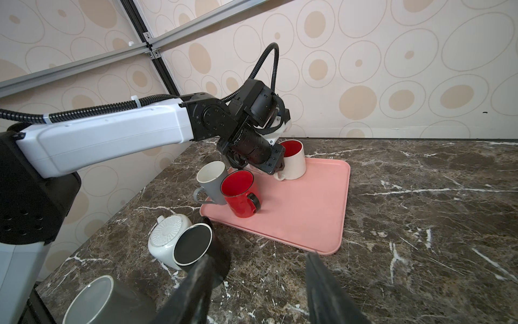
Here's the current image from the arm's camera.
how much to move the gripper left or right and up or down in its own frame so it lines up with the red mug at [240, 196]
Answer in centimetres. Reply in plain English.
The alignment correction needed for the red mug at [240, 196] in the gripper frame is 4.3 cm left and 16.7 cm down.

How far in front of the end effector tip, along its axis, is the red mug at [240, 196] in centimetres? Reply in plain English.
The red mug at [240, 196]: 27.6 cm.

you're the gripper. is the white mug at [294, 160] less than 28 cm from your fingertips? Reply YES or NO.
NO

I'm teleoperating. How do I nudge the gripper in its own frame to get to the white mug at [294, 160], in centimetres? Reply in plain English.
It's 9.4 cm right, 12.7 cm down and 37.3 cm forward in the gripper's frame.

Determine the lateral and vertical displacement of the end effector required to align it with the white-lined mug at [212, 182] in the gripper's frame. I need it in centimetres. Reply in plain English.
It's 12.0 cm left and 16.4 cm down.

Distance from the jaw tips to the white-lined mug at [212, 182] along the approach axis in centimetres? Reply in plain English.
32.6 cm ahead.

